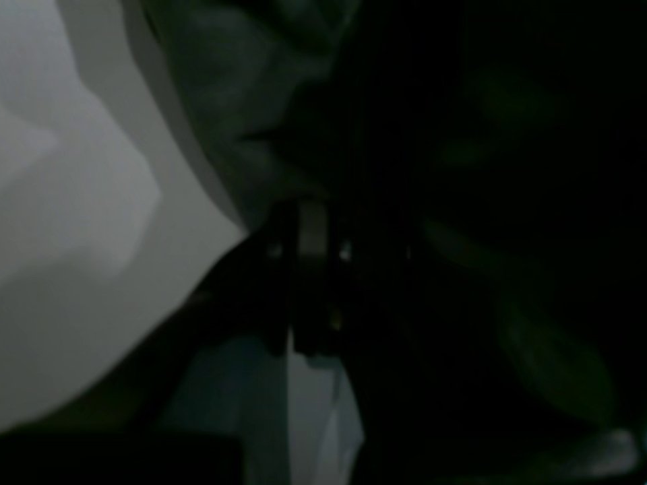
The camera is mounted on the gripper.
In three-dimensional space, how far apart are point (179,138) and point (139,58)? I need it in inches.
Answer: 0.8
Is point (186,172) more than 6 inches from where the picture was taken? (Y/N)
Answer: N
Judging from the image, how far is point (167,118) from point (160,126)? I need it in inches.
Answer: 0.1
